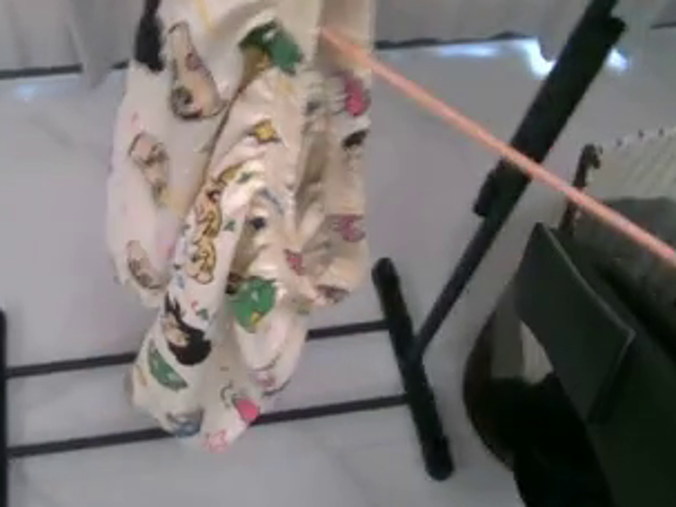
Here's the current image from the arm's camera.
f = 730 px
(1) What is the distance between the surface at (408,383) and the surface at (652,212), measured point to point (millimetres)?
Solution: 457
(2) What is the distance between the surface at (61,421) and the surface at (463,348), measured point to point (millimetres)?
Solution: 713
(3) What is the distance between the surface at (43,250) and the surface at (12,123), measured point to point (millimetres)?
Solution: 336
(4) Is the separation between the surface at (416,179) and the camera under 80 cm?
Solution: No.
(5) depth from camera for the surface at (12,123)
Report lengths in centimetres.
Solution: 145
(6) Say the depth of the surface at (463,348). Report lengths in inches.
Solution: 53
